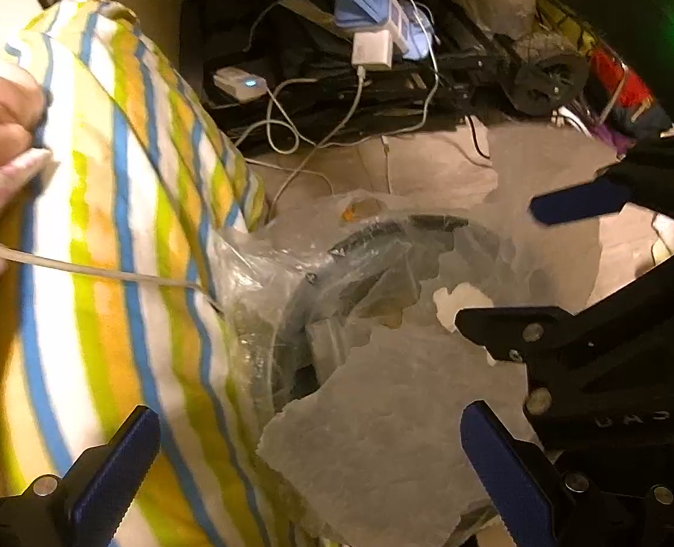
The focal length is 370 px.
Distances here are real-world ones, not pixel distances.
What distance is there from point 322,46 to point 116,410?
21.99 inches

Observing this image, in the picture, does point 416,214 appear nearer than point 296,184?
Yes

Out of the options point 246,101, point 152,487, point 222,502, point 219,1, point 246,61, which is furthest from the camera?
point 219,1

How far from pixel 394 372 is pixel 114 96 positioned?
26.4cm

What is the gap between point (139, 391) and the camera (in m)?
0.15

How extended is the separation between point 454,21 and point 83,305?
2.509 feet

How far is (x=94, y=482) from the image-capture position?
0.196 feet

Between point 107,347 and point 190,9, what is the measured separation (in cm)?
81.7

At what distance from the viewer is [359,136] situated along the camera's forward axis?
2.186 ft

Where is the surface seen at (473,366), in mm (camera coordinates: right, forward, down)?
(95, 234, 62)

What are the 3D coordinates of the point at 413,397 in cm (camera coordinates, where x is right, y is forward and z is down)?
(5.0, 22.3, 7.9)

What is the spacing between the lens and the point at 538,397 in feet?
0.27

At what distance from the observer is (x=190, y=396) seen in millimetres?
179

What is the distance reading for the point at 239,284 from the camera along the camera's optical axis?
25.2 centimetres

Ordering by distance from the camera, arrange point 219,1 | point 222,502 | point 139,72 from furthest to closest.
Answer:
point 219,1 → point 139,72 → point 222,502

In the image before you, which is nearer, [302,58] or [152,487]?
[152,487]

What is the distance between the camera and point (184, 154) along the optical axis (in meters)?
0.25

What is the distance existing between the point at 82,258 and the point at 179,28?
2.268 feet

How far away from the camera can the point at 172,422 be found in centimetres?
15.7

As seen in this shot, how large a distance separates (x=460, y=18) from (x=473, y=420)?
2.491 feet

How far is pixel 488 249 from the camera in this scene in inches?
10.55

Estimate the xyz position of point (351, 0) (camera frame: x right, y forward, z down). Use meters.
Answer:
(0.029, 0.422, -0.396)

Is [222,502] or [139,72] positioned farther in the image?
[139,72]
